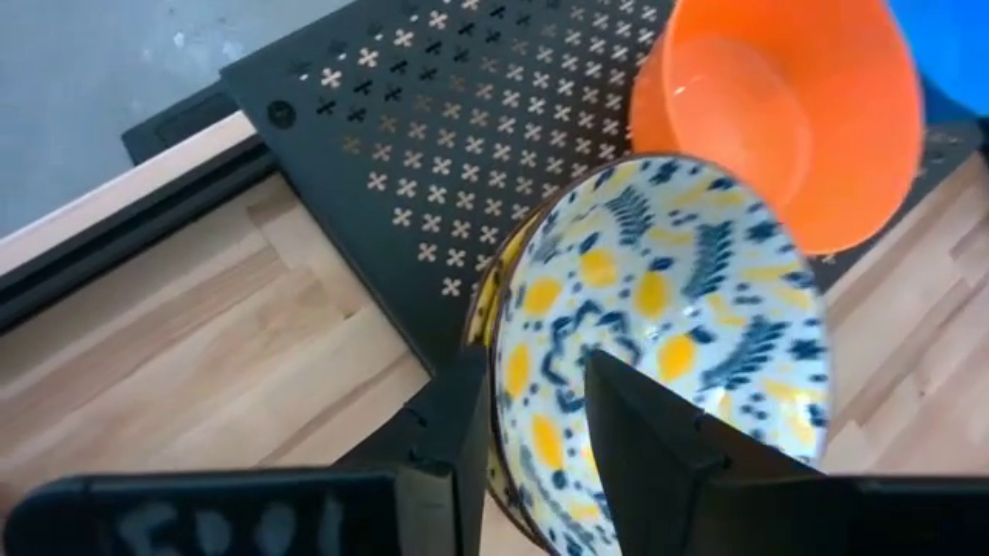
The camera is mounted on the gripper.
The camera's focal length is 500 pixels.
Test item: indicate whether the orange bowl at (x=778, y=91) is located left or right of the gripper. right
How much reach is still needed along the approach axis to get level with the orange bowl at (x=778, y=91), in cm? about 14.9 centimetres
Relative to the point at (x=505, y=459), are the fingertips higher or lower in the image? higher
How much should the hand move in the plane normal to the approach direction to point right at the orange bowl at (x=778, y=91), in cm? right 11.8 centimetres, then up 6.0 centimetres
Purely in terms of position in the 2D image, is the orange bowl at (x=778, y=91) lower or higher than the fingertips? higher
